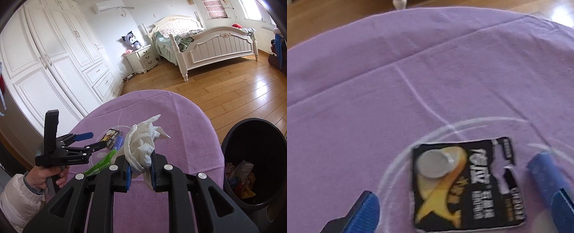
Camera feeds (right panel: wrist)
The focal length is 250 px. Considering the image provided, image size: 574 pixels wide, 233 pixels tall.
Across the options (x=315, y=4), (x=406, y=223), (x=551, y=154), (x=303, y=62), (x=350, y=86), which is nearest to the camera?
(x=406, y=223)

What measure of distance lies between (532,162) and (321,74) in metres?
0.19

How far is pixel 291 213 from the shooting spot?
0.14 m

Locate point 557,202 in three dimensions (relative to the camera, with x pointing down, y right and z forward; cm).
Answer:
(3.6, 5.3, 9.3)

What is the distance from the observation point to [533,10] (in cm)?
147.1

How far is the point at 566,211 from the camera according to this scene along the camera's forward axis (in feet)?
0.28

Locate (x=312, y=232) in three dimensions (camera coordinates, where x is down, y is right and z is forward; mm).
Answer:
(69, -74, 133)

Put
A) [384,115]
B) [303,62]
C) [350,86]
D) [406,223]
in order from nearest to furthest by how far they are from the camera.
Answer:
[406,223] → [384,115] → [350,86] → [303,62]

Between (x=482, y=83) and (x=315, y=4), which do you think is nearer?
(x=482, y=83)

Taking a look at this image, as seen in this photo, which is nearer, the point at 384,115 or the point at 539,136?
the point at 539,136

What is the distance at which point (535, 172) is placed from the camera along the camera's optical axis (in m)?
0.14

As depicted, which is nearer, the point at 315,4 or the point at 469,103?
the point at 469,103

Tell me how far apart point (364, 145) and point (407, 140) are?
3.1 cm

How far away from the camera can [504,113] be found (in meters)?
0.18

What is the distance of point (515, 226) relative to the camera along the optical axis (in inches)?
5.12

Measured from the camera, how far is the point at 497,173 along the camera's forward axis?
0.15 metres

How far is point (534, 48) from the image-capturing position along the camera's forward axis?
22.8cm

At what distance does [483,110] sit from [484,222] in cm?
8.4

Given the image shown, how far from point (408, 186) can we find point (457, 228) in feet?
0.13

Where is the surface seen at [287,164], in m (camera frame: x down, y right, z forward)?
(0.034, -0.106, 0.164)

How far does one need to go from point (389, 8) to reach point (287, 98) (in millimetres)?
1525

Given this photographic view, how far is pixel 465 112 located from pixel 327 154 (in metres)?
0.10

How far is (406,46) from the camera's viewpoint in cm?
23.9
